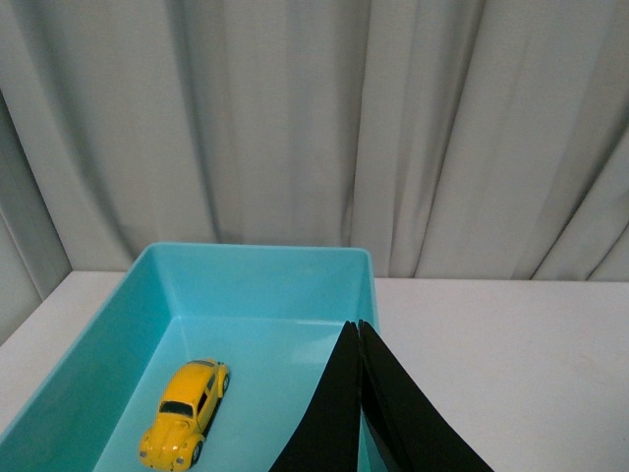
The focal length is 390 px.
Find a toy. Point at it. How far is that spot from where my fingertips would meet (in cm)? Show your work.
Where the fingertips would meet: at (348, 324), depth ≈ 10.2 cm
Toy: at (171, 444), depth ≈ 30.8 cm
Ahead = object depth − fingertip depth = 30.8 − 10.2 = 20.6 cm
Right of the fingertips ≈ -12.2 cm
Down from the fingertips ≈ 14.0 cm
Straight-line distance = √(ahead² + right² + down²) = √(20.6² + (-12.2)² + 14.0²) = 27.7 cm
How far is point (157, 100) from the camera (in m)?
0.40
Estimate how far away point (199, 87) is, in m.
0.41
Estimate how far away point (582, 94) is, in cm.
38.8
